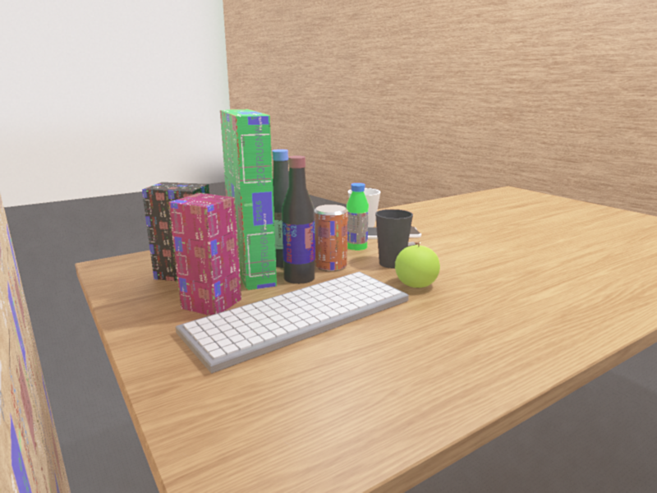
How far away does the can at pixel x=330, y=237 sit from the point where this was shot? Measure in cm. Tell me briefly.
Looks like 90.7 centimetres.
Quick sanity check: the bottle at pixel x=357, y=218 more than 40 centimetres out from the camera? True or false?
true
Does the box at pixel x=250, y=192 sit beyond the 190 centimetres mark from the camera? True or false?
false
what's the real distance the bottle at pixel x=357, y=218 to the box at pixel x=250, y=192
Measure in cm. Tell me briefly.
30.5 centimetres or so.
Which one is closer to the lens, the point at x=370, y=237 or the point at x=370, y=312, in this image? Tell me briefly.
The point at x=370, y=312.
